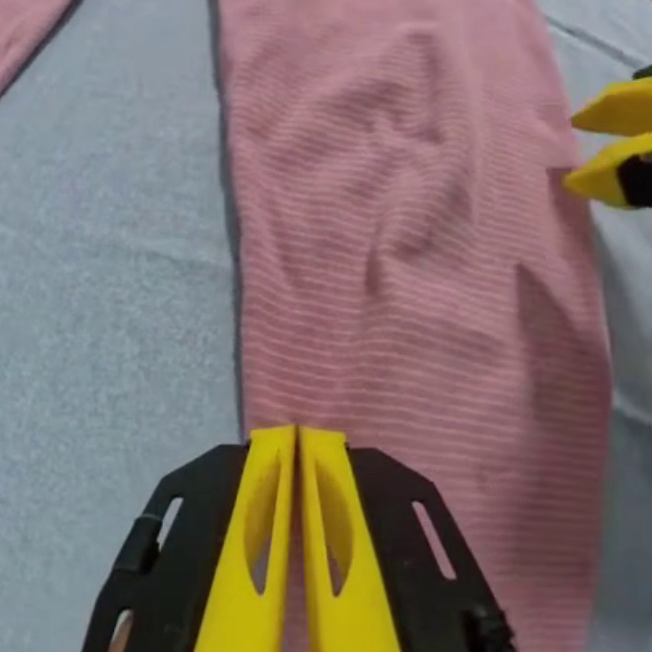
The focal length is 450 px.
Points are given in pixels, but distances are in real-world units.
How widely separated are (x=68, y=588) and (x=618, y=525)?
26.2 cm

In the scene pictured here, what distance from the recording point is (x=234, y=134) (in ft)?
0.674

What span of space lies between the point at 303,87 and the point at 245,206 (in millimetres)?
79

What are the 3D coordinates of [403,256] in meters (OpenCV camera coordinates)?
(0.034, -0.031, 0.202)

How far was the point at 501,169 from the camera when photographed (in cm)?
22.8

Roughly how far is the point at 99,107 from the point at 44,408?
0.161 m

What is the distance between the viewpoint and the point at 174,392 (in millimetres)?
176

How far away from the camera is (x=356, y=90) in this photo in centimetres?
22.7

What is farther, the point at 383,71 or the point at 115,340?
the point at 383,71

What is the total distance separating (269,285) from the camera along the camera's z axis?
0.186 meters

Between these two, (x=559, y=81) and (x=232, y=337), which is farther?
(x=559, y=81)

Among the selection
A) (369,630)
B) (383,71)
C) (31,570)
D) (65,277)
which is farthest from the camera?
(383,71)

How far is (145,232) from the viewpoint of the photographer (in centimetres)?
19.6

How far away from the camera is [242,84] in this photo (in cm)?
21.4

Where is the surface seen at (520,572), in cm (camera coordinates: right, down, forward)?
(8.8, 10.2, 16.9)

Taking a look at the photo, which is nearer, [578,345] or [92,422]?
[92,422]

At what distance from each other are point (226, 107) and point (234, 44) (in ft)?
0.128

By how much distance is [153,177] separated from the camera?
20.6cm

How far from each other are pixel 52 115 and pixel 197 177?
3.88 inches

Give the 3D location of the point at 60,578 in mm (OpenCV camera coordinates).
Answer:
(-109, 97, 144)

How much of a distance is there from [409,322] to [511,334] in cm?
5.0

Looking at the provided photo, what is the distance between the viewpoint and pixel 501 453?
7.20 inches

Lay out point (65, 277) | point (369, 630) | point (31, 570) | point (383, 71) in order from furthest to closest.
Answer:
point (383, 71), point (65, 277), point (31, 570), point (369, 630)
